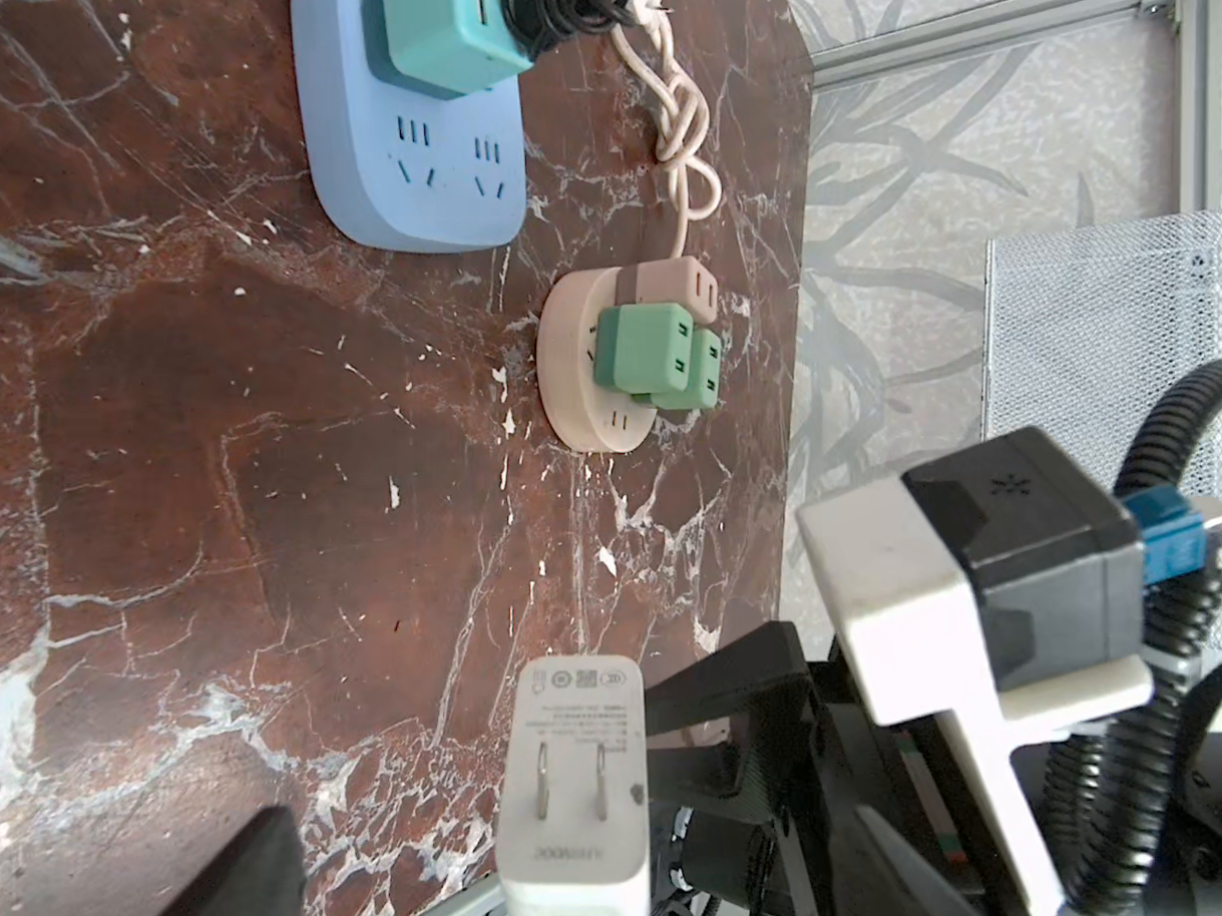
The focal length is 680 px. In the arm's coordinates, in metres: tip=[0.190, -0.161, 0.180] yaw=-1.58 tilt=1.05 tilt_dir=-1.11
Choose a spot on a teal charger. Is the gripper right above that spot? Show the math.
Teal charger: pixel (443, 26)
Spot straight below the gripper: (39, 640)
Offset right in the picture: about 0.088 m
Offset up in the picture: about 0.172 m
Picture right, in the arm's axes = (cos(yaw), sin(yaw)) = (cos(-1.58), sin(-1.58)) = (-0.009, -1.000)
Picture up, in the arm's axes = (-sin(yaw), cos(yaw)) = (1.000, -0.009)
Move = offset right * picture right + offset up * picture up = 0.088 * (-0.009, -1.000) + 0.172 * (1.000, -0.009) = (0.171, -0.090) m
Target = tip + move = (0.190, -0.161) + (0.171, -0.090) = (0.361, -0.251) m
Length of the move = sqrt(0.171^2 + (-0.090)^2) = 0.193 m
Lined up (within 0.02 m)? 0.193 >= 0.02, so no
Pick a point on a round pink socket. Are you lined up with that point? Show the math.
Round pink socket: pixel (573, 397)
Spot straight below the gripper: (39, 640)
Offset right in the picture: about 0.232 m
Offset up in the picture: about 0.067 m
Picture right, in the arm's axes = (cos(yaw), sin(yaw)) = (cos(-1.58), sin(-1.58)) = (-0.009, -1.000)
Picture up, in the arm's axes = (-sin(yaw), cos(yaw)) = (1.000, -0.009)
Move = offset right * picture right + offset up * picture up = 0.232 * (-0.009, -1.000) + 0.067 * (1.000, -0.009) = (0.065, -0.233) m
Target = tip + move = (0.190, -0.161) + (0.065, -0.233) = (0.255, -0.394) m
Length of the move = sqrt(0.065^2 + (-0.233)^2) = 0.242 m
Lined up (within 0.02 m)? 0.242 >= 0.02, so no
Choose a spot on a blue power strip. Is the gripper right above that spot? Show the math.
Blue power strip: pixel (348, 176)
Spot straight below the gripper: (39, 640)
Offset right in the picture: about 0.087 m
Offset up in the picture: about 0.136 m
Picture right, in the arm's axes = (cos(yaw), sin(yaw)) = (cos(-1.58), sin(-1.58)) = (-0.009, -1.000)
Picture up, in the arm's axes = (-sin(yaw), cos(yaw)) = (1.000, -0.009)
Move = offset right * picture right + offset up * picture up = 0.087 * (-0.009, -1.000) + 0.136 * (1.000, -0.009) = (0.135, -0.088) m
Target = tip + move = (0.190, -0.161) + (0.135, -0.088) = (0.325, -0.249) m
Length of the move = sqrt(0.135^2 + (-0.088)^2) = 0.161 m
Lined up (within 0.02 m)? 0.161 >= 0.02, so no
